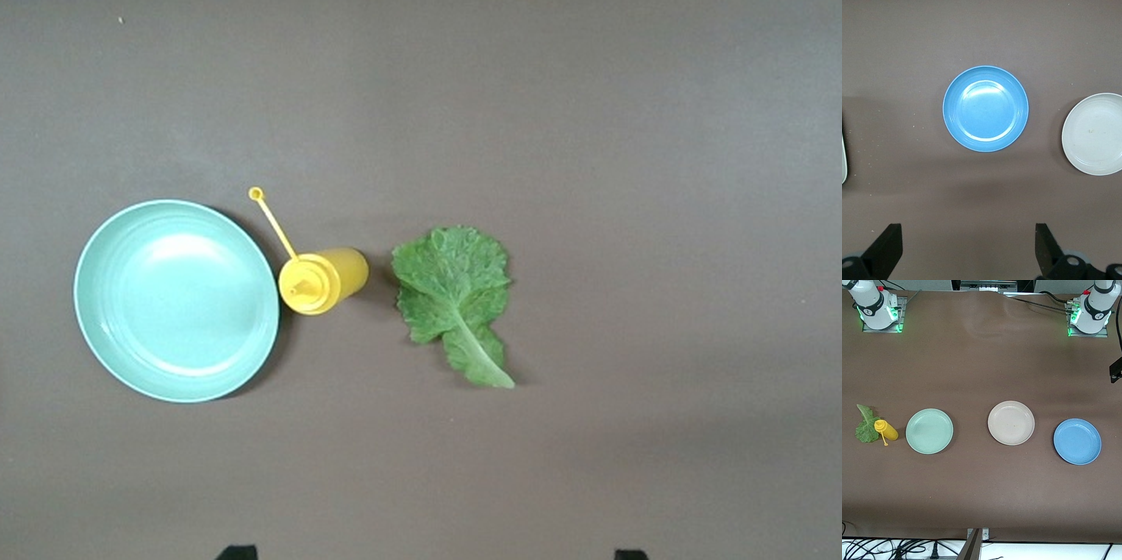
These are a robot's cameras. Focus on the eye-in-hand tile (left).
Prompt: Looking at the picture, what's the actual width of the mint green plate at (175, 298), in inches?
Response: 7.8 inches.

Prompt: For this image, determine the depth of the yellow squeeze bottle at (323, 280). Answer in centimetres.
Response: 45.8 centimetres.

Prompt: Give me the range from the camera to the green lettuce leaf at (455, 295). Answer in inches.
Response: 23.2 inches.

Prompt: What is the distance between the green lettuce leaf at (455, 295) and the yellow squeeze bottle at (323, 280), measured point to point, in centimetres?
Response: 16.1 centimetres.

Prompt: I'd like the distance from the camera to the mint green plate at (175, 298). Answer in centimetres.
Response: 60.3 centimetres.

